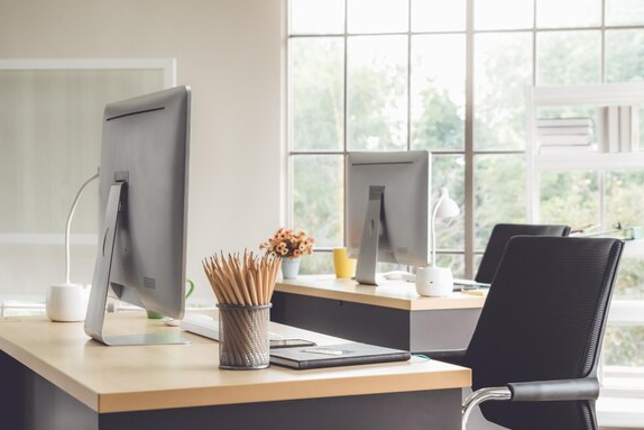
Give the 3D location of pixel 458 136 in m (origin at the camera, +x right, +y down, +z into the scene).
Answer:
(0.80, -0.46, 5.64)

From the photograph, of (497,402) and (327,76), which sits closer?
(497,402)

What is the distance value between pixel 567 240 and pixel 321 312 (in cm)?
172

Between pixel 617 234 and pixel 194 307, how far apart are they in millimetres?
2423

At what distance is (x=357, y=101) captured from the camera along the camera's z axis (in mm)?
5746

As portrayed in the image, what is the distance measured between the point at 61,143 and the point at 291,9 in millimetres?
1574

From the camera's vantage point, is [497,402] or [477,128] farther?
[477,128]

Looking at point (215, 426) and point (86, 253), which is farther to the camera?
point (86, 253)

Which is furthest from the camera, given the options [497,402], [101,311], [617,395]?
[617,395]

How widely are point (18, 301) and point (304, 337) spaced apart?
361 centimetres

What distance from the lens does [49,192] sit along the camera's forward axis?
5489 mm

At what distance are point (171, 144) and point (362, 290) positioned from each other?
6.61 feet

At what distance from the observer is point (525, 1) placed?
220 inches

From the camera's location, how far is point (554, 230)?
4.14 m

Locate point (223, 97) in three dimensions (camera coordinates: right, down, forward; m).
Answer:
(-0.58, -0.69, 5.66)

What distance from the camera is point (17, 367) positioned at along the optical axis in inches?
107

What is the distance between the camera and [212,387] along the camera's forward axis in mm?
1661

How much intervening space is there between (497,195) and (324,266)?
1.11m

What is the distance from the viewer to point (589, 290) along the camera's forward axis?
8.11ft

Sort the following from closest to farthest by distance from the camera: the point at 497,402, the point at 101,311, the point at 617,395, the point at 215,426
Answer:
the point at 215,426, the point at 101,311, the point at 497,402, the point at 617,395

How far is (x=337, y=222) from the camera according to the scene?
18.9ft

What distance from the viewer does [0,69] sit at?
18.0 ft

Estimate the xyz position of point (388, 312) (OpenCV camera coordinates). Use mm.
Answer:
(258, 377, 3715)
